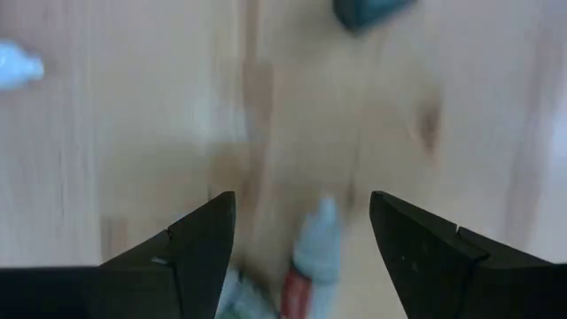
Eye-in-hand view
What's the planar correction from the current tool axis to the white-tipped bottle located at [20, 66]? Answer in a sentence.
In gripper coordinates, pointing the fingers straight at the white-tipped bottle located at [20, 66] calls for a shift of 100mm left and 51mm up.
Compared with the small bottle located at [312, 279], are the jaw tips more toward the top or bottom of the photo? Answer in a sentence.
The jaw tips are nearer the top of the photo than the small bottle located at [312, 279].
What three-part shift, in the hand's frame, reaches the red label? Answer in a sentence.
To land the fingertips on the red label, translate the gripper 5mm left, 39mm down and 5mm back.
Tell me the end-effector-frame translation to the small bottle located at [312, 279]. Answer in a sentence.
Using the gripper's own axes, the move from the fingertips to the small bottle located at [312, 279] is 2mm right, 32mm down and 3mm back.
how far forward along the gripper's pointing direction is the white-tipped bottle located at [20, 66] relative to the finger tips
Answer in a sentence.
Along where the gripper points, the separation between its tips and the white-tipped bottle located at [20, 66] is 7mm.
